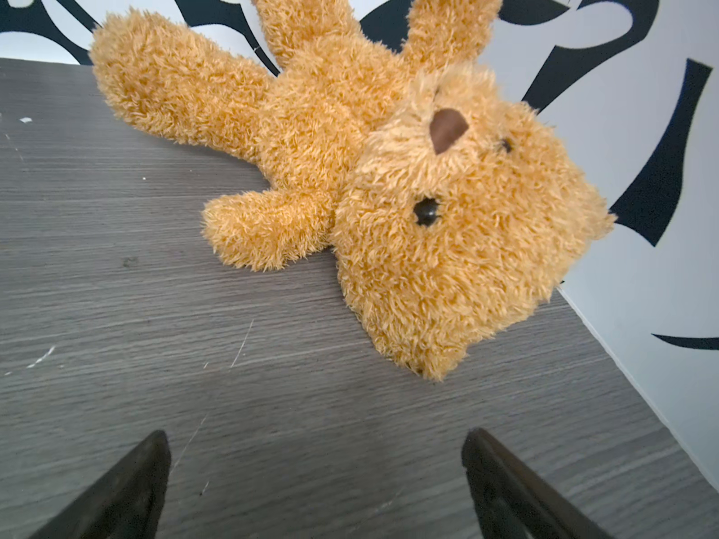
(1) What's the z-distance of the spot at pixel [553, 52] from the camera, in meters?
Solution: Roughly 0.333 meters.
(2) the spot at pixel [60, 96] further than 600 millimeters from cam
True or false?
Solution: False.
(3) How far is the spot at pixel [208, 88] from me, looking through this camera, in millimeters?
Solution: Roughly 194 millimeters.
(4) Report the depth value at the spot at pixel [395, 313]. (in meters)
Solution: Roughly 0.154 meters.
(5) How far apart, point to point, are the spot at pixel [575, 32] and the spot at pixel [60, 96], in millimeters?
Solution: Roughly 483 millimeters.
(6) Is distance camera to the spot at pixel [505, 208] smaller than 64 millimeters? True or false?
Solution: False.
